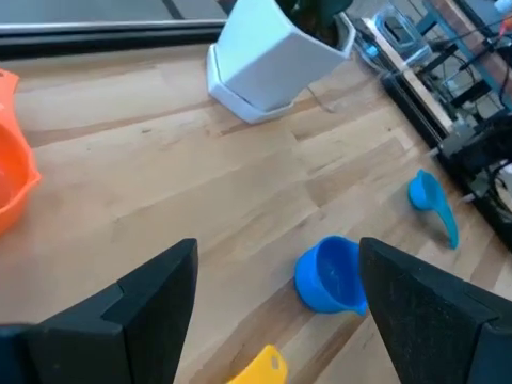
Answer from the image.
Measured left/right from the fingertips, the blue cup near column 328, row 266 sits 3.0 inches to the right.
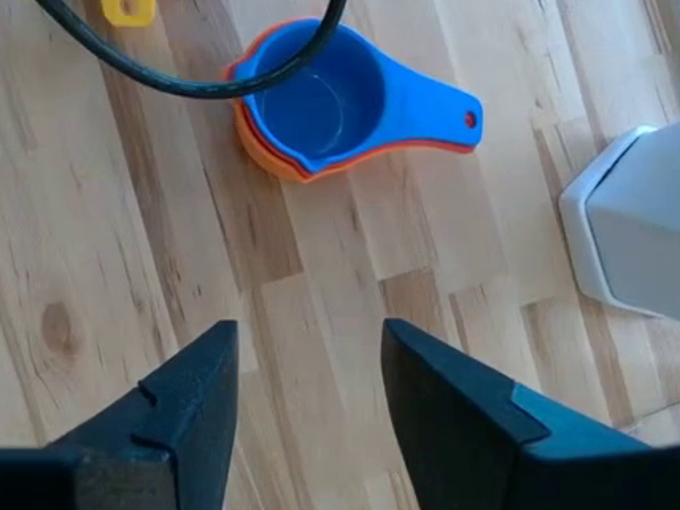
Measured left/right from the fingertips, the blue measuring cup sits 1.6 inches to the right.
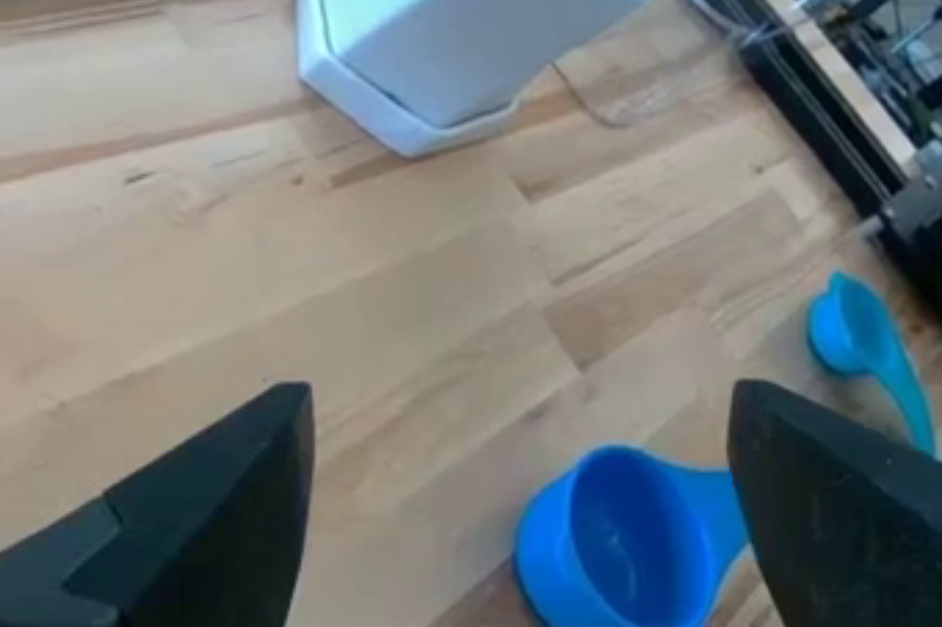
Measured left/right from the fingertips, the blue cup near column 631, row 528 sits 2.7 inches to the right.
